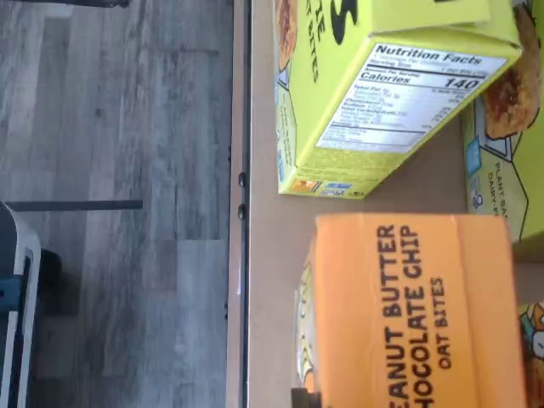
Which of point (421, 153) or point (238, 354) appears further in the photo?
point (238, 354)

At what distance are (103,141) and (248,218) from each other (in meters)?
0.837

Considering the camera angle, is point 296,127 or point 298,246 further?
point 298,246

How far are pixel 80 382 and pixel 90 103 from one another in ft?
1.789

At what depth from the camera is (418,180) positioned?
11.68 inches

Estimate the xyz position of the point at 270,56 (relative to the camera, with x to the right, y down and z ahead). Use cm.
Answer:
(-0.5, -9.4, 30.8)

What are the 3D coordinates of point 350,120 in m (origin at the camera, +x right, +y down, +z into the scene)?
(0.027, -0.035, 0.193)

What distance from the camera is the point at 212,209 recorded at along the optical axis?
3.347 feet

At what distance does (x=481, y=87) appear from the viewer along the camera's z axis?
0.555 feet

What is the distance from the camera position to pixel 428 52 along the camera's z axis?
15.0 centimetres

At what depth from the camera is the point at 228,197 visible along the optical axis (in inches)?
40.55

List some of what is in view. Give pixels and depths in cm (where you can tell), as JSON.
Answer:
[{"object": "lime-green box", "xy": [374, 93], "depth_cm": 17.4}, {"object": "orange box", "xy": [417, 311]}]

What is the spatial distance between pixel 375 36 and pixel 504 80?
0.147m

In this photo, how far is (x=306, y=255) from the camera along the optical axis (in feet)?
0.908

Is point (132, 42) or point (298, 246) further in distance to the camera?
point (132, 42)

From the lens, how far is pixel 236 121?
3.298 ft

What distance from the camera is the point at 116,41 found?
1107mm

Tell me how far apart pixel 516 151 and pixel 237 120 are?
79.6cm
